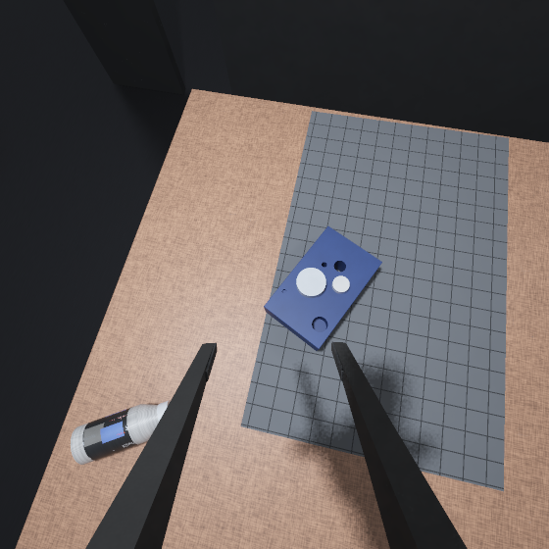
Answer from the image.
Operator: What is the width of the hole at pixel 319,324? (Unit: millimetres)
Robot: 20
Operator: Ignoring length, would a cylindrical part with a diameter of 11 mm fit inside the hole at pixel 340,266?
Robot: yes
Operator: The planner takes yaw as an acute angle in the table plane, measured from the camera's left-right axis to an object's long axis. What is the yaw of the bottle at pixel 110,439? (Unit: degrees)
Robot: 19
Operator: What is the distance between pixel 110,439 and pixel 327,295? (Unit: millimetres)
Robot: 314
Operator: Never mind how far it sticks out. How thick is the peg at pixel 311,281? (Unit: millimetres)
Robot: 38
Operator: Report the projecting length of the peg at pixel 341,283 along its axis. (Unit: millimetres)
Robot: 9
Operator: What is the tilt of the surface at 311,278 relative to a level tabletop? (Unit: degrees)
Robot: 0
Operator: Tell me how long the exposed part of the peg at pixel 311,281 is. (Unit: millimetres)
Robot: 12
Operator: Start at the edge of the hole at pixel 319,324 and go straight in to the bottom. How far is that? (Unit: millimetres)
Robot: 19
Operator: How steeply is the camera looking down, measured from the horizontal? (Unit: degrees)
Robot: 73
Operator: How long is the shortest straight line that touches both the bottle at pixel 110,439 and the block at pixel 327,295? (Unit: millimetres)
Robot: 167
